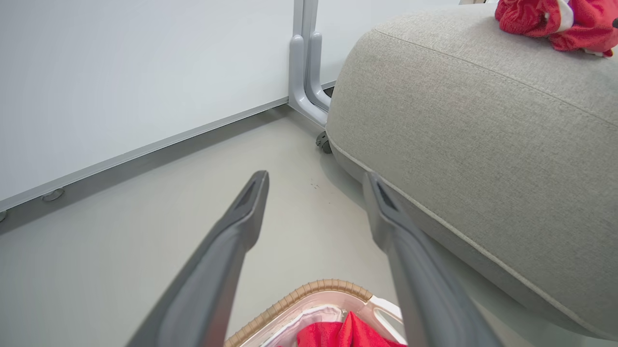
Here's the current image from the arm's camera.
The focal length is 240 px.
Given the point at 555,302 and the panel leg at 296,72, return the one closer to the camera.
The point at 555,302
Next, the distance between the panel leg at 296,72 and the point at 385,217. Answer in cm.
Approx. 60.1 cm
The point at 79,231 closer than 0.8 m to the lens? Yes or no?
Yes
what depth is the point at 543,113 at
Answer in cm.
Approx. 24.2 cm
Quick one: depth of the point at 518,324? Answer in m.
Approx. 0.372 m
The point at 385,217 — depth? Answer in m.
Approx. 0.082 m
